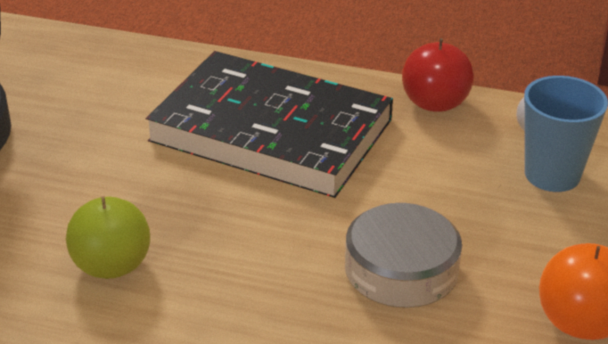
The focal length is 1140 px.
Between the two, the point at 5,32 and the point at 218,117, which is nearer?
the point at 218,117

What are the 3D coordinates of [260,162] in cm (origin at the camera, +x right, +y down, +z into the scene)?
(-3.6, -0.8, 94.1)

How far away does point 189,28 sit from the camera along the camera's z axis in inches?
110.64

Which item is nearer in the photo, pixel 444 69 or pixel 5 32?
pixel 444 69

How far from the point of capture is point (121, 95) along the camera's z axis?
1.039 m

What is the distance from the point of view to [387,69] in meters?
2.669

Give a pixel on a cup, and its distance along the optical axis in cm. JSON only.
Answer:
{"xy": [560, 138], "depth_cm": 89.1}

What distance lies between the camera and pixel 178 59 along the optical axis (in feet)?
3.571

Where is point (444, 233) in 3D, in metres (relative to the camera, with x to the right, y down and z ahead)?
(0.103, 0.045, 0.838)

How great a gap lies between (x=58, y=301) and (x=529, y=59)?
2.040 m

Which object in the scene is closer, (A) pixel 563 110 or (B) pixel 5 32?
(A) pixel 563 110

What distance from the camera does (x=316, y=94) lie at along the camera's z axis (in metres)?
1.000

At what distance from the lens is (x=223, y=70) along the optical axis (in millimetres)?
1028

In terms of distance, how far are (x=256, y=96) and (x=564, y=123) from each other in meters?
0.270

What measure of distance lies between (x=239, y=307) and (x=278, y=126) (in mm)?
194

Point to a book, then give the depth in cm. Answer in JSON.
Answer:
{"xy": [272, 122], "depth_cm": 96.6}

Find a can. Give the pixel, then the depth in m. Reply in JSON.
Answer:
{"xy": [402, 255], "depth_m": 0.819}

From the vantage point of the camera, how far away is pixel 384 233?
837 millimetres

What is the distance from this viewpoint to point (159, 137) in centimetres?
97.8

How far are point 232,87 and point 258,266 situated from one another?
0.209 m
